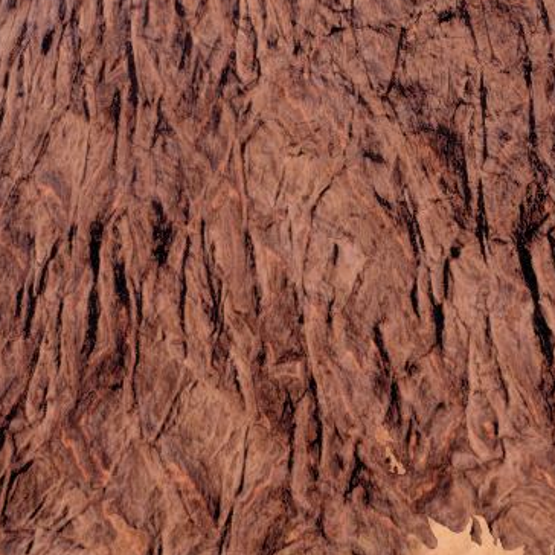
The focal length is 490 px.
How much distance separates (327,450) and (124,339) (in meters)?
2.27

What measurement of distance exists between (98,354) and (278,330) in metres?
1.87

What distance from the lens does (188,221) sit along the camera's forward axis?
5027 mm

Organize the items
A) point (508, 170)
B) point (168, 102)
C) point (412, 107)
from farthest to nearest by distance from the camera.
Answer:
point (168, 102)
point (412, 107)
point (508, 170)

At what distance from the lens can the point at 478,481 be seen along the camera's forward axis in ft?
11.8

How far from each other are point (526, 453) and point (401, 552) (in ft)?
4.05

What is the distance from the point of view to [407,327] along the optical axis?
4.28 meters

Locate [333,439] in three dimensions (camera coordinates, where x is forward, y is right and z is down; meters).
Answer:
(4.03, 0.48, 1.39)

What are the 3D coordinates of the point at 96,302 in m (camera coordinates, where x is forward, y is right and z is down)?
(5.13, -1.84, 0.28)

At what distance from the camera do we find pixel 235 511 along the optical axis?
12.8ft

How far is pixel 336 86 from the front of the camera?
4.89 m

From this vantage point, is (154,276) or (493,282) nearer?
(493,282)

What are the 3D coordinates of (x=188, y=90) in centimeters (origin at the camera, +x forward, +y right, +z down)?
(542, -92, -195)

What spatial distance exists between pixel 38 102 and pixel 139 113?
5.86ft

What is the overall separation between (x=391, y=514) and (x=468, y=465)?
727mm

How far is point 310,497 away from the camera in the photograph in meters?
3.83

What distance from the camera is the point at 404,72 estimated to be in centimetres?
476

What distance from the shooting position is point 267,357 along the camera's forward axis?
4409mm

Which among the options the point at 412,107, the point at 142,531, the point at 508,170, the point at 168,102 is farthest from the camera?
the point at 168,102

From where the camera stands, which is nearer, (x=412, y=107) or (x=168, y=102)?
(x=412, y=107)

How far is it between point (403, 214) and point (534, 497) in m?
2.60

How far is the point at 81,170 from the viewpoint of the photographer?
5797 mm
